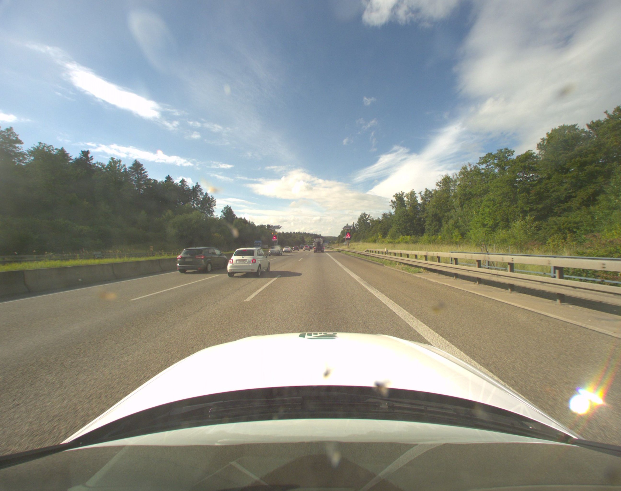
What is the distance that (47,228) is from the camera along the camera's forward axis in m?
41.2

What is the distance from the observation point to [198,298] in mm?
7239

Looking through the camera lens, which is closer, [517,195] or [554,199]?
[517,195]

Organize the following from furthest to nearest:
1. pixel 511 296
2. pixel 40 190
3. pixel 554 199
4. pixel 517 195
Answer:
pixel 40 190 → pixel 554 199 → pixel 517 195 → pixel 511 296

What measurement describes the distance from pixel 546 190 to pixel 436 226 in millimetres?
30512

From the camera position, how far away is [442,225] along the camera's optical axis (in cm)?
7617

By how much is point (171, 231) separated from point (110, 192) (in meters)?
33.4

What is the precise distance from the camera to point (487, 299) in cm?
640

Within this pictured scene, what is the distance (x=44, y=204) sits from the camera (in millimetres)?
69446

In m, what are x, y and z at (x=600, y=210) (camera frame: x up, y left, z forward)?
(4.20, -36.56, 29.79)

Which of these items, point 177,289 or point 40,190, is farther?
point 40,190

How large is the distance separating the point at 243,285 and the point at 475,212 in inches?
2511

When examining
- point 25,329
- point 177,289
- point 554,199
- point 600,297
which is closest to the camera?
point 600,297

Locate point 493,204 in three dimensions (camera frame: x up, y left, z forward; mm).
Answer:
(8003, -36483, 47386)

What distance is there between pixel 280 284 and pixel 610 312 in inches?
348

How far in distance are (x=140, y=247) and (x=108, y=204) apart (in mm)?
36421

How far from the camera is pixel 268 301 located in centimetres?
671

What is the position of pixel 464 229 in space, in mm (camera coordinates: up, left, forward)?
(4056, -40587, 63051)

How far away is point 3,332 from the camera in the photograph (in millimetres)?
4443

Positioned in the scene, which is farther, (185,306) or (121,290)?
(121,290)

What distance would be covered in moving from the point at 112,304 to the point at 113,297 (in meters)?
1.17

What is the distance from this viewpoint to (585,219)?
102 ft

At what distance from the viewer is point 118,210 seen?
235 ft
